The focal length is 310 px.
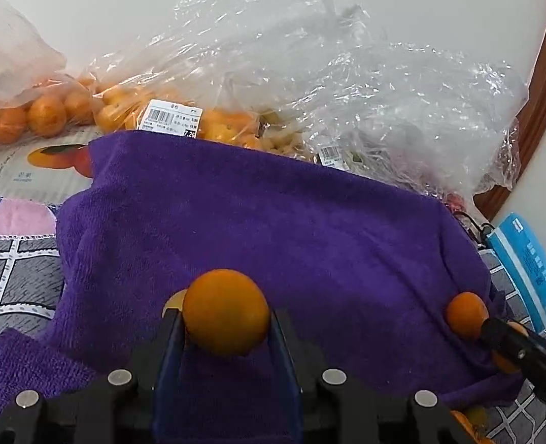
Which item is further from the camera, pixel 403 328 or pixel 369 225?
pixel 369 225

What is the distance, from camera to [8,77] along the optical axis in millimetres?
146

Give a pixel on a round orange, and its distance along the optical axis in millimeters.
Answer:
[227,312], 104 millimeters

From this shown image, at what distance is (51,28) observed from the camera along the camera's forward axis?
0.234 meters

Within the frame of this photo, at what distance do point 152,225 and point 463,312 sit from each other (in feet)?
0.771

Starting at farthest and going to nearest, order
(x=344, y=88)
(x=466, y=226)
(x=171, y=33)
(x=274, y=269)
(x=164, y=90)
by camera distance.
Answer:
(x=466, y=226), (x=344, y=88), (x=164, y=90), (x=171, y=33), (x=274, y=269)

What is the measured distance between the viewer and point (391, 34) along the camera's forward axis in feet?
1.133

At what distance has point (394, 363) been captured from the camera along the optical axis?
0.574 ft

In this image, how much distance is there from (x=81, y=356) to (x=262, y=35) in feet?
0.977

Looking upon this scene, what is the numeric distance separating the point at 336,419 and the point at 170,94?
0.922 feet

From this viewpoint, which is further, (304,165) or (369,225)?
(369,225)

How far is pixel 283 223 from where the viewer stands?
23.8 cm

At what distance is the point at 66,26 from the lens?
24.0cm

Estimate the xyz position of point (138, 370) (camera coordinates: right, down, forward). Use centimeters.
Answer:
(-3.6, 4.1, 7.3)

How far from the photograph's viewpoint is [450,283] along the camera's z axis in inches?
10.51

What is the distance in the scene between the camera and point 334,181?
0.886ft

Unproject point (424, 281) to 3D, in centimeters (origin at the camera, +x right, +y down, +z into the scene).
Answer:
(13.7, 5.0, 25.2)

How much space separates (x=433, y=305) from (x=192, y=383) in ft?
0.658
